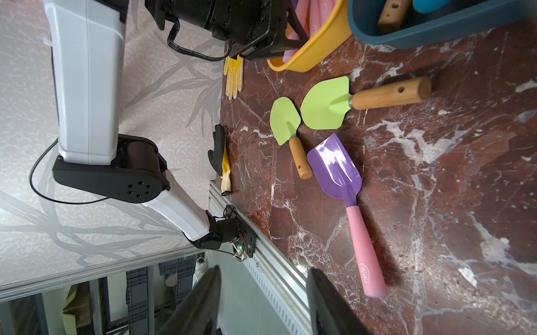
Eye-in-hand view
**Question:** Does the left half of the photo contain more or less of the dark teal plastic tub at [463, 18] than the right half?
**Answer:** less

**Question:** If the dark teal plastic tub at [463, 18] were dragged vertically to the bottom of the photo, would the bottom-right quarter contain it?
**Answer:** yes

